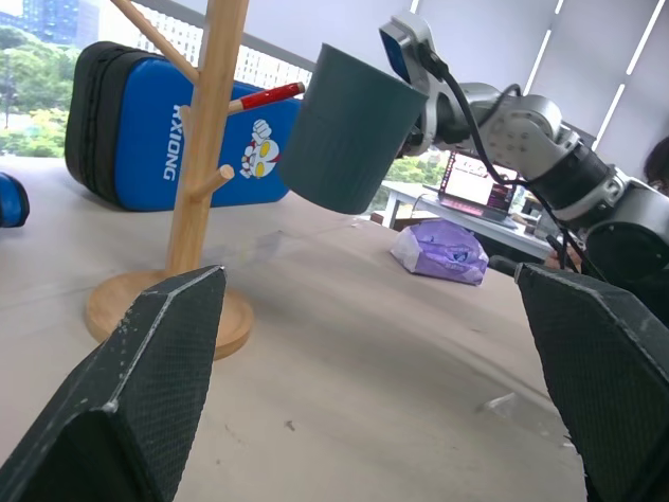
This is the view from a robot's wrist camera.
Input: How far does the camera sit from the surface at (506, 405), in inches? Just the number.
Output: 13.0
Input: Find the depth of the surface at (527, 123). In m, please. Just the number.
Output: 0.350
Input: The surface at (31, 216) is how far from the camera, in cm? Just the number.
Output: 41.3
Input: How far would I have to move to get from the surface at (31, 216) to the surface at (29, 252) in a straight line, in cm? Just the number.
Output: 8.8
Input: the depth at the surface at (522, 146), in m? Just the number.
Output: 0.359
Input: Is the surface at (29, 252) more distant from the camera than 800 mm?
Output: no
